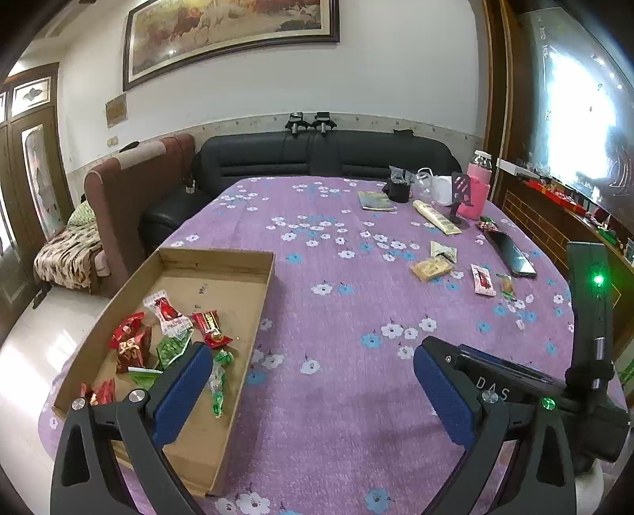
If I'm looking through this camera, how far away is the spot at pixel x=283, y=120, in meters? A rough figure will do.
around 1.5 m
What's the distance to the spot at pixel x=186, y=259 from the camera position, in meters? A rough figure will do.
around 0.3 m
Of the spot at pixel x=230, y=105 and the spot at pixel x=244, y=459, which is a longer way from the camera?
the spot at pixel x=230, y=105
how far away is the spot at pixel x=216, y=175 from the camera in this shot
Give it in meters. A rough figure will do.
around 1.5 m
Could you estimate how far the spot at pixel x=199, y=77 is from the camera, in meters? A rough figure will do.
around 1.3 m
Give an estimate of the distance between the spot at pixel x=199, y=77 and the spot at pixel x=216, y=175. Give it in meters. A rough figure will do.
around 0.9 m
